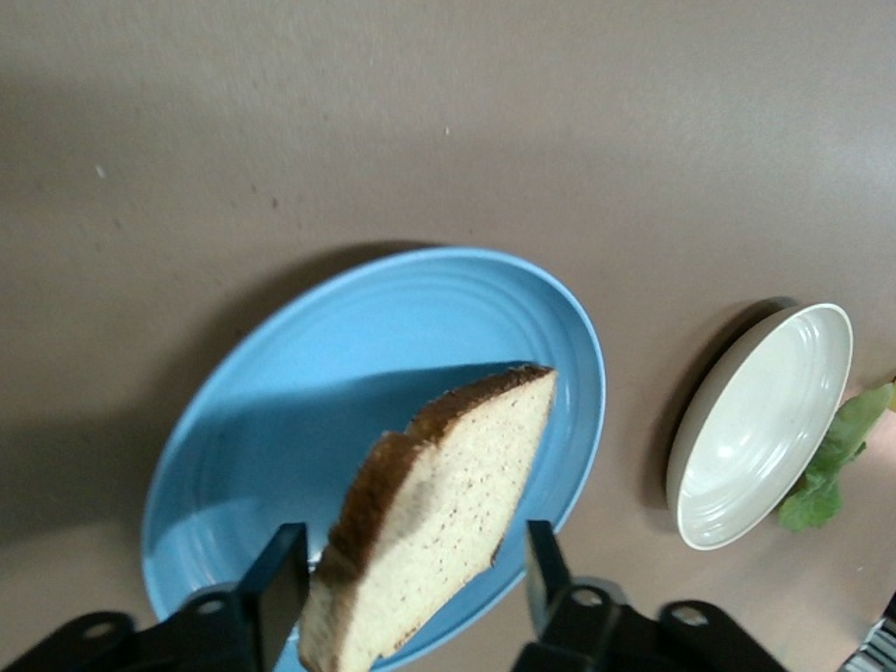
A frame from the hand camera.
Q: which direction should the robot hand go, and how much, to face the blue plate near <266, 451> straight on
A rough figure will do. Use a full sentence.
A: Lining the jaws up with the blue plate near <266, 451> requires a translation of 2 inches to the left and 1 inch up.
Q: How far off is the light-brown bread slice near <430, 503> from whoever took this picture? A rough figure will do. Use a full sentence.
A: The camera is separated from the light-brown bread slice near <430, 503> by 7 inches.
